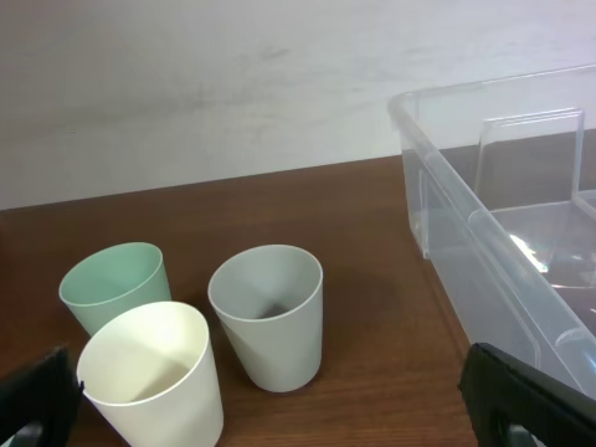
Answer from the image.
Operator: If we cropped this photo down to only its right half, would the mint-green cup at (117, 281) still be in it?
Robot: No.
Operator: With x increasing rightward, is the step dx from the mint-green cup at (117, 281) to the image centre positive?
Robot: Yes.
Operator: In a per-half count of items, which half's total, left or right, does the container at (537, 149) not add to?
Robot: Left.
